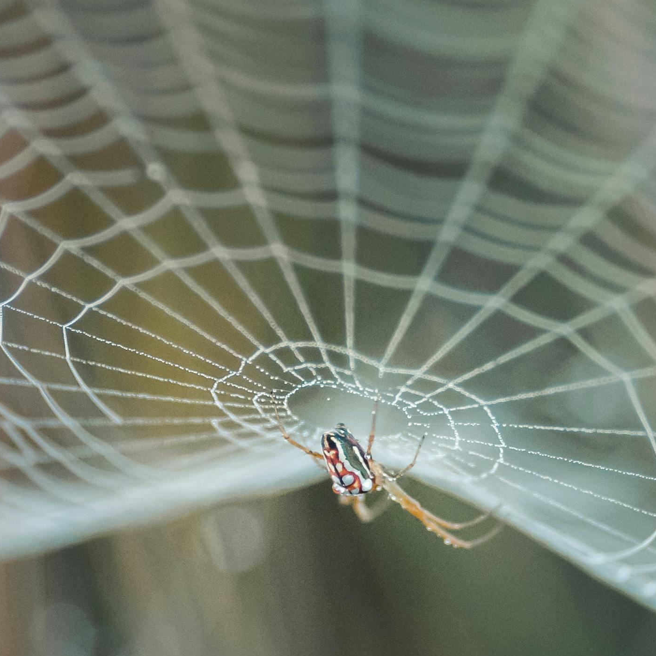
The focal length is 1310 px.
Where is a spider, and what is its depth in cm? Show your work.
Location: (375, 477)
Edges: (273, 417), (479, 545)
Apparent span = sqrt((479 - 273)**2 + (545 - 417)**2) = 243 px
True span ~ 1.4 cm
Distance = focal length * true span / apparent span = 1310 * 1.4 / 243 = 7.5 cm
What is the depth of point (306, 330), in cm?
7.6
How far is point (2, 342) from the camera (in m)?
0.077
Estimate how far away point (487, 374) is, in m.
0.079
